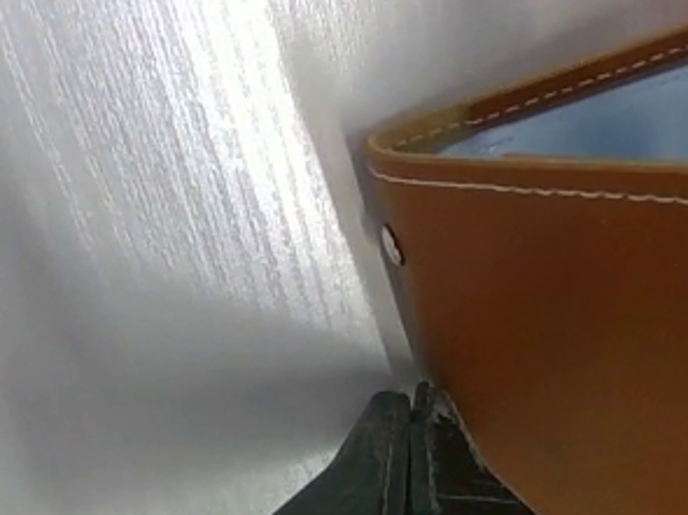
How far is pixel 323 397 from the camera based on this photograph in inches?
5.59

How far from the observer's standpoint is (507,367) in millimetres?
126

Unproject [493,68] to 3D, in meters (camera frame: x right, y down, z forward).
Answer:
(0.023, -0.029, 0.140)

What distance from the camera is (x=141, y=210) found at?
0.119m

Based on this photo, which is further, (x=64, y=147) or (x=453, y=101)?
(x=453, y=101)

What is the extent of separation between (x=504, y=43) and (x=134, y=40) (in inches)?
2.26

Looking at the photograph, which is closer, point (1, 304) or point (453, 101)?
point (1, 304)

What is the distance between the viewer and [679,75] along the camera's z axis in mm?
132

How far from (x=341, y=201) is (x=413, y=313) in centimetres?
2.2

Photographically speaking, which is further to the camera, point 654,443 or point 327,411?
point 327,411

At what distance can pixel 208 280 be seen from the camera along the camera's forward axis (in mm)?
127

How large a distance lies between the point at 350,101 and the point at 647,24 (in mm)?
59

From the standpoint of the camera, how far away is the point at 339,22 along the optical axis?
126 mm

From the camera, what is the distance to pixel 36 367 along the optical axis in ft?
0.388

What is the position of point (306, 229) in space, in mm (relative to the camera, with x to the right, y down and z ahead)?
(-5, -4, 132)

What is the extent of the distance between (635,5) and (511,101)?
34 mm

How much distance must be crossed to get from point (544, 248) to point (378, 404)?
0.038 metres

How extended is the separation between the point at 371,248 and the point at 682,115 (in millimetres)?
51

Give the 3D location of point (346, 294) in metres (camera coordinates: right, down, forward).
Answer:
(0.001, 0.006, 0.139)

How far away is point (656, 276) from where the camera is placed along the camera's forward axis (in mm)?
102

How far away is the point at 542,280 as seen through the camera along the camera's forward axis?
0.372 ft
